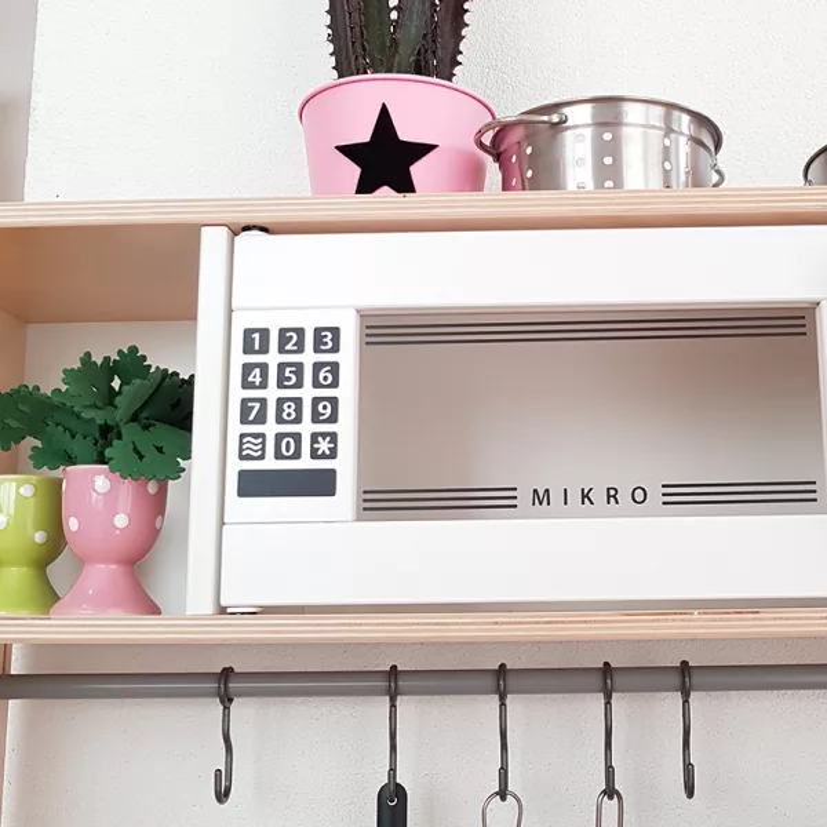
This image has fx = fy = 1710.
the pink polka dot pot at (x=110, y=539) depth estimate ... 856 mm
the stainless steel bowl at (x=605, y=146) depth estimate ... 826 mm
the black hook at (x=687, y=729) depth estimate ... 878 mm
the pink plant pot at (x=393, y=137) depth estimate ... 859 mm
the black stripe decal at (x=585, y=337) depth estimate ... 808 mm
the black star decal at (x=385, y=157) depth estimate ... 859 mm
